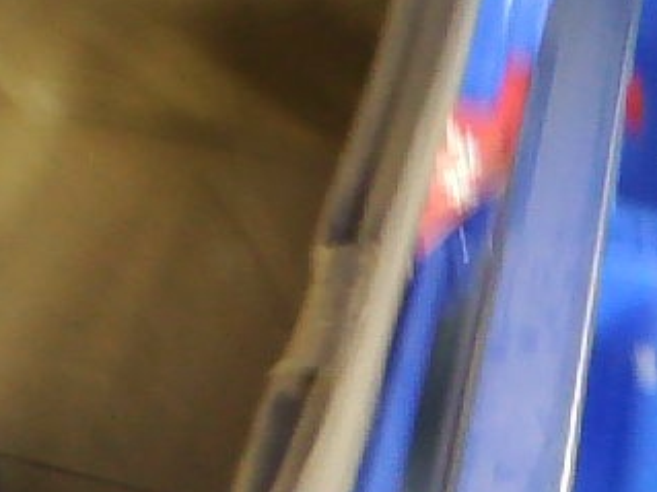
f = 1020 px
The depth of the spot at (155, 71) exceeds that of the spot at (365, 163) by 21 centimeters.
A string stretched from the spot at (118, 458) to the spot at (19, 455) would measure 3 centimeters.
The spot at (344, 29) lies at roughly 36 centimeters from the camera.
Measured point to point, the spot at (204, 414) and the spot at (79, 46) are 15 centimeters apart.
